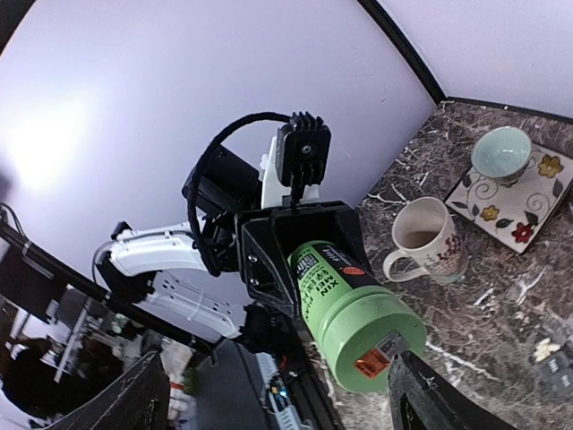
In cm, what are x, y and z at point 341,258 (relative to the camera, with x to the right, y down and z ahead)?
(3.9, 2.6, 18.5)

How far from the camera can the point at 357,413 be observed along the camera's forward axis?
437 mm

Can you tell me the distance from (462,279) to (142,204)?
677mm

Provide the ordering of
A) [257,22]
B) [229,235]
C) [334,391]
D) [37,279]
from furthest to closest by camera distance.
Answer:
[37,279], [257,22], [334,391], [229,235]

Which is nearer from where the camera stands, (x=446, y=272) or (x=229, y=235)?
(x=229, y=235)

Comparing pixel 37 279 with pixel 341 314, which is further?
pixel 37 279

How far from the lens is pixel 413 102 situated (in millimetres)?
763

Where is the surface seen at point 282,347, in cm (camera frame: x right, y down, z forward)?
(1.0, 29.0, 63.6)

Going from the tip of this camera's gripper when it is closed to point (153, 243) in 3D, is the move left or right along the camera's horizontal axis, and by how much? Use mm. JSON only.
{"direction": "left", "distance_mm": 179}

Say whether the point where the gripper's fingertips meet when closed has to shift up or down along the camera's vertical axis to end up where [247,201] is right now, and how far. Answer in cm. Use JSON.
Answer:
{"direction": "up", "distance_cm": 6.7}

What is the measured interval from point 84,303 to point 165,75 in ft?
2.356

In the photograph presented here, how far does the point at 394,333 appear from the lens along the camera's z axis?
12.3 cm

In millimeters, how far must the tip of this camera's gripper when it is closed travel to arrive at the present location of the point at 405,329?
65

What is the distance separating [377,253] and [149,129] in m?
0.563

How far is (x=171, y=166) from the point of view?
66.0 centimetres

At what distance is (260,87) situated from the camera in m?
0.651

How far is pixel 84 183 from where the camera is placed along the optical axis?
610mm

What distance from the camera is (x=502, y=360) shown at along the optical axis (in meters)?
0.316

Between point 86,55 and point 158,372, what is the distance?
2.268ft

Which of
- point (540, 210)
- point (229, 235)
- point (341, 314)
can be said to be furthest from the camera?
point (540, 210)

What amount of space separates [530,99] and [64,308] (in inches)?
53.01

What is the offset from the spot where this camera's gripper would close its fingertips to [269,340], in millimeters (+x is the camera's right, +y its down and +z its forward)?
(-18, 211, 517)

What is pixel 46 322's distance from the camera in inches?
27.46

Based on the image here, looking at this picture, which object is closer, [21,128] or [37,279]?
[21,128]

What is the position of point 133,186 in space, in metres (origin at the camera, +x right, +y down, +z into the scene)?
(-0.331, -0.066, 0.650)

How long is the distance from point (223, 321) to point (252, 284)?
35.7 centimetres

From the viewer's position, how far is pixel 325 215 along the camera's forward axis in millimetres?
247
